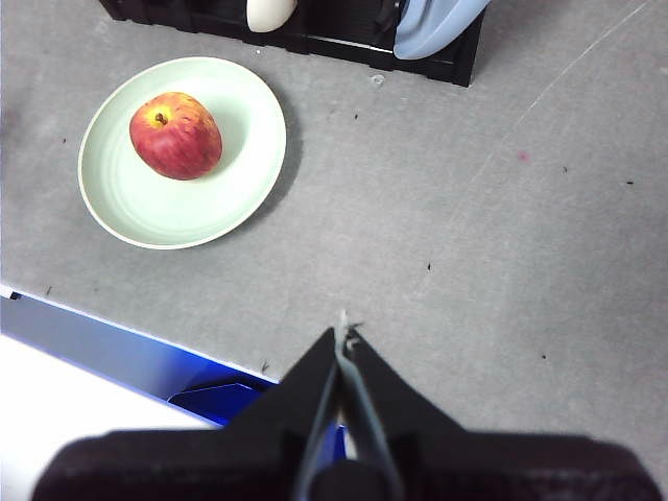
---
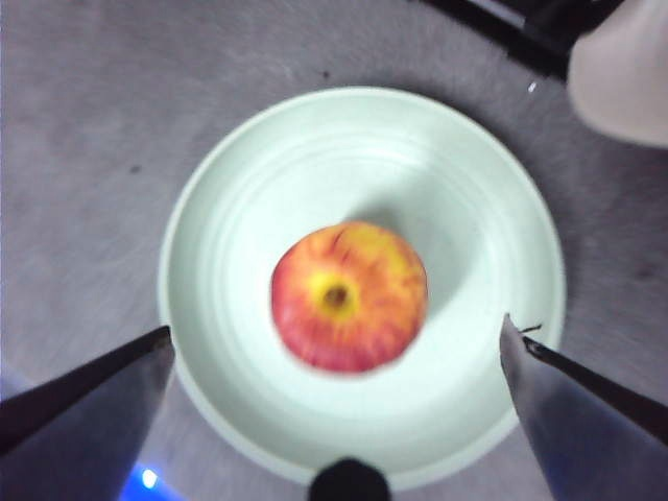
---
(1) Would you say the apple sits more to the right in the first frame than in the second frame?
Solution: no
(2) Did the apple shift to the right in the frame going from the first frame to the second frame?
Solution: yes
